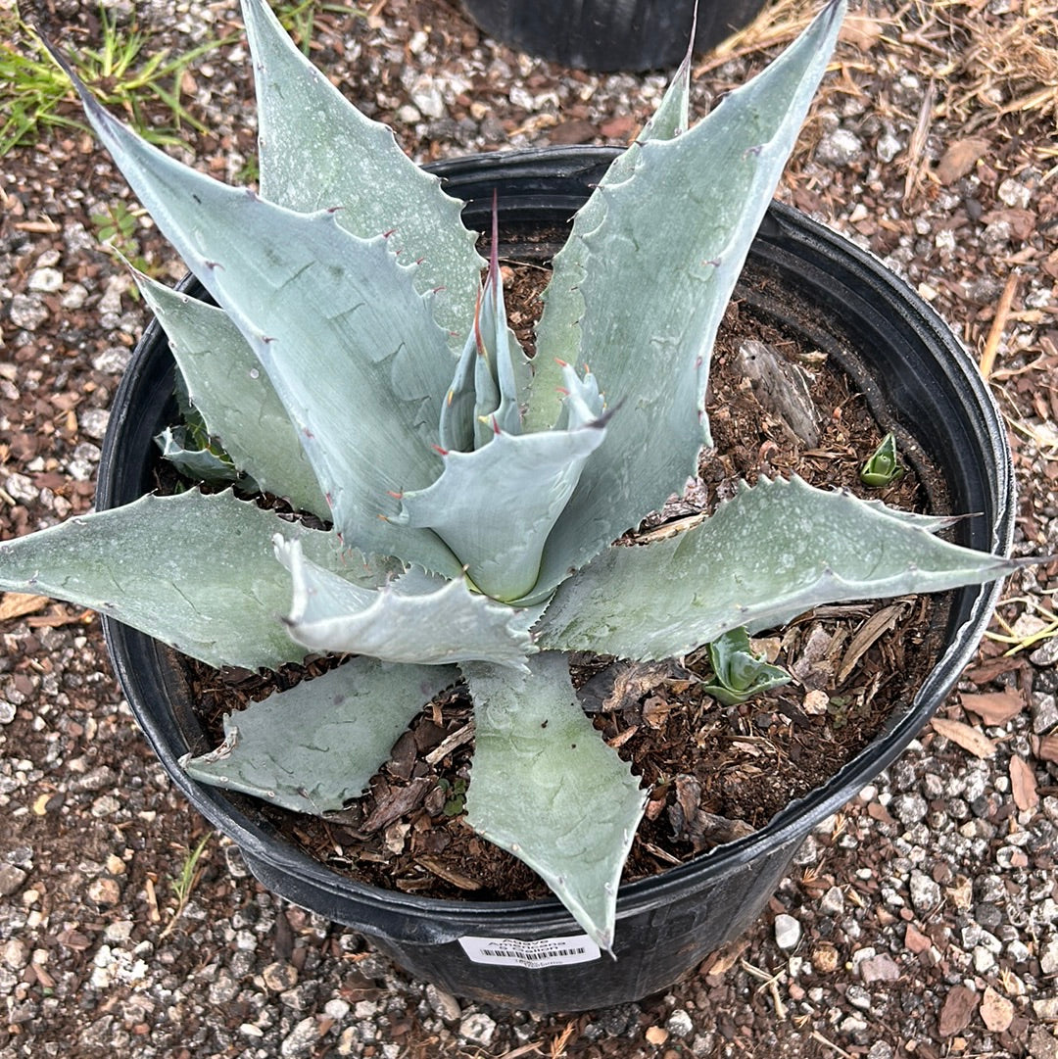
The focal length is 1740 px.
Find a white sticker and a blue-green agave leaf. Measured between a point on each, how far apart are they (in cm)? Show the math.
White sticker: at (531, 951), depth ≈ 53.0 cm
Blue-green agave leaf: at (312, 340), depth ≈ 48.2 cm
Gap across the image ≈ 19.1 cm
Depth gap = 53.0 - 48.2 = 4.8 cm
Straight-line distance = sqrt(gap across the image^2 + depth gap^2) = sqrt(19.1^2 + 4.8^2) = 19.7 cm
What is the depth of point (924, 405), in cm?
60.1
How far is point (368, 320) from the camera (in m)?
0.490
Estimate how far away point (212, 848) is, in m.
0.705
